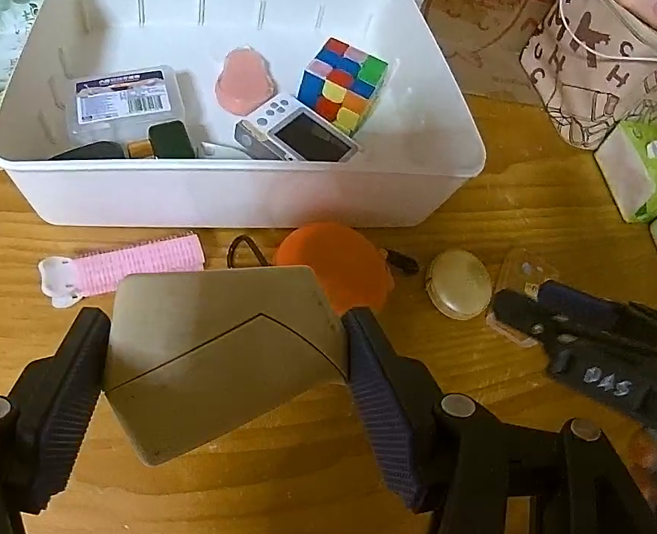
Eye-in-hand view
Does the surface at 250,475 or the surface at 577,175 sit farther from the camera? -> The surface at 577,175.
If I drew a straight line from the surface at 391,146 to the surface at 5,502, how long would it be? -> 369mm.
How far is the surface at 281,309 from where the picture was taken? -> 104mm.
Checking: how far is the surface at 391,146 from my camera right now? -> 377mm.
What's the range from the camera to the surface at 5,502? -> 48mm.
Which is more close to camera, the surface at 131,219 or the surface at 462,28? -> The surface at 131,219.
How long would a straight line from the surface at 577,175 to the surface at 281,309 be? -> 449mm.
